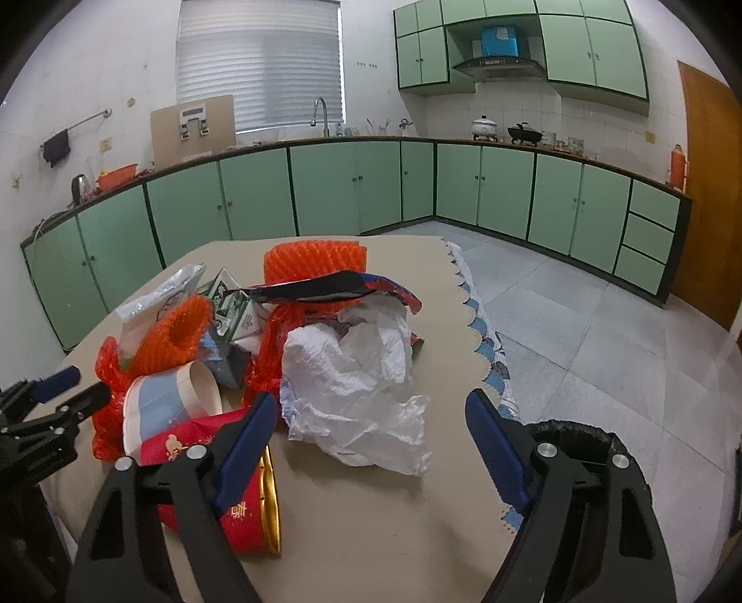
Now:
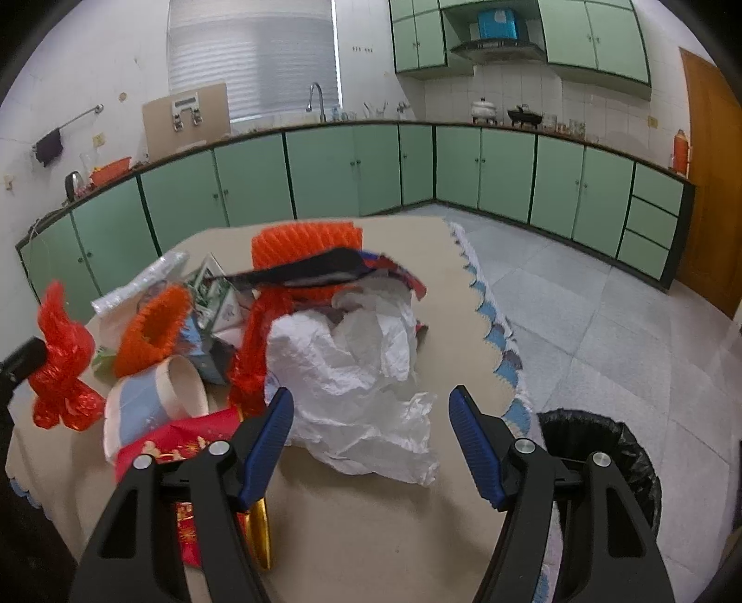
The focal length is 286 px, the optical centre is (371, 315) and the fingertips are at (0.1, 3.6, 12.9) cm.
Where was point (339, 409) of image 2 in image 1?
[345, 408]
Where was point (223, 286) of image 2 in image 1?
[238, 298]
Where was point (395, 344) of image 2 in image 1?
[393, 352]
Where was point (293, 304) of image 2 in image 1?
[305, 317]
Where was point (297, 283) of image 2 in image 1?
[308, 299]
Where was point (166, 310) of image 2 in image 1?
[188, 318]
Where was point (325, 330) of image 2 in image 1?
[333, 340]
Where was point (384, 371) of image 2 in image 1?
[384, 375]
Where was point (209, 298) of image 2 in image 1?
[227, 309]
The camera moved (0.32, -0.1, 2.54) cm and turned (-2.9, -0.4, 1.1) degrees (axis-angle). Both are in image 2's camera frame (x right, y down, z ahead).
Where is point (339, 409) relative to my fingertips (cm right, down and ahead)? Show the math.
In image 1: (345, 408)
Lens distortion: small
Corrected for the turn = (345, 408) rotated by (2.9, 0.4, -1.1) degrees = (349, 393)
Disparity in y = 393 - 409 = -16 px
Pixels from centre = 393 - 315 = 78 px
Depth = (focal length * move down - pixels from centre * move ahead) / disparity = (286 * (-0.1) - 78 * 2.54) / (-16) = (-28.6 - 198.12) / (-16) = -226.72 / (-16) = 14.2 cm
Right of the camera ~ -1.7 cm
Down from the camera ~ 4.8 cm
Offset = (right, down, depth) - fingertips = (-1.7, 4.8, 14.2) - (0.1, 3.6, 12.9) = (-1.8, 1.2, 1.3) cm
Between the fingers? maybe
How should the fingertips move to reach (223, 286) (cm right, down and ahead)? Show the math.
In image 1: (238, 298)
Lens distortion: too large to triangulate
Estimated depth ~ 18.4 cm
Right of the camera ~ -10.6 cm
Down from the camera ~ -2.1 cm
Offset = (right, down, depth) - fingertips = (-10.6, -2.1, 18.4) - (0.1, 3.6, 12.9) = (-10.7, -5.7, 5.5) cm
Between the fingers? no
